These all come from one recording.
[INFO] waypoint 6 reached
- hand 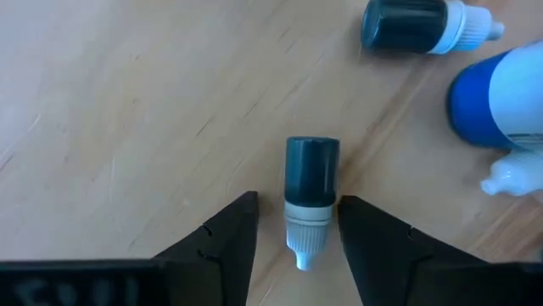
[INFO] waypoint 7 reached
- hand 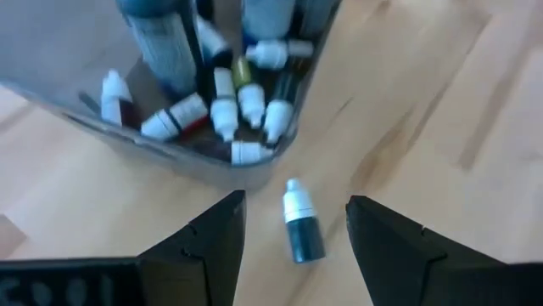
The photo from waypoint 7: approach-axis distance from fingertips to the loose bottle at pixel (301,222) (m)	0.04
